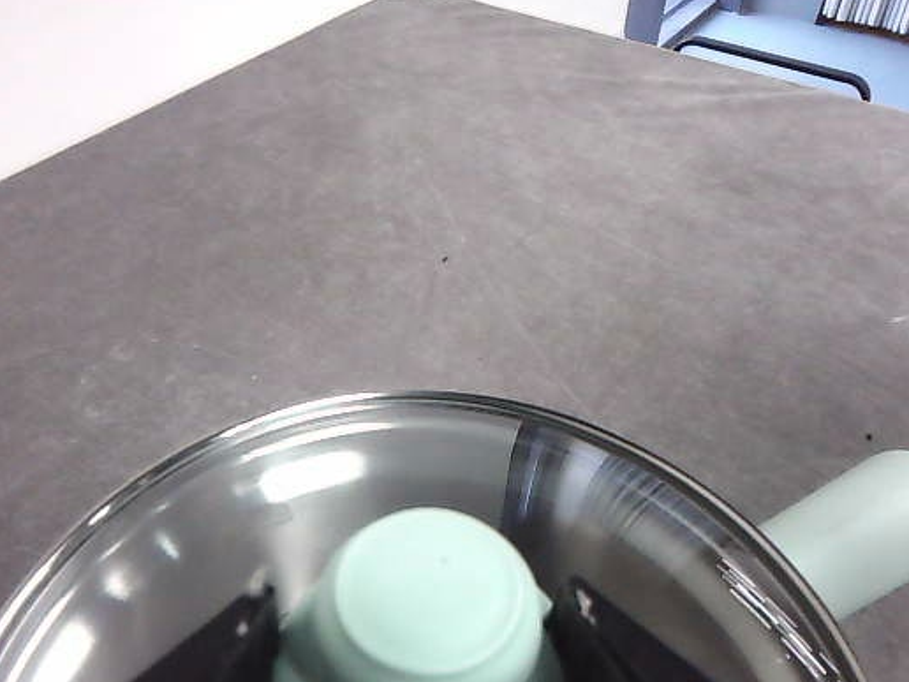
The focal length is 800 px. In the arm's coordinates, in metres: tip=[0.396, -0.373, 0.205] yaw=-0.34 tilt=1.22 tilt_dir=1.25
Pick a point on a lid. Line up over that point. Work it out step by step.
Lid: at (270, 494)
Where the gripper would land: (424, 607)
Error right in the image ≈ -0.036 m
Error up in the image ≈ 0.050 m
Image right, in the arm's axes = (cos(yaw), sin(yaw)) = (cos(-0.34), sin(-0.34)) = (0.943, -0.333)
Image up, in the arm's axes = (-sin(yaw), cos(yaw)) = (0.333, 0.943)
Move = error right × image right + error up × image up = -0.036 × (0.943, -0.333) + 0.050 × (0.333, 0.943) = (-0.017, 0.059) m
Goal = tip + move = (0.396, -0.373) + (-0.017, 0.059) = (0.379, -0.314) m
Length of the move = √((-0.017)² + 0.059²) = 0.061 m
Already lined up (within 0.02 m)? 0.061 ≥ 0.02, so no
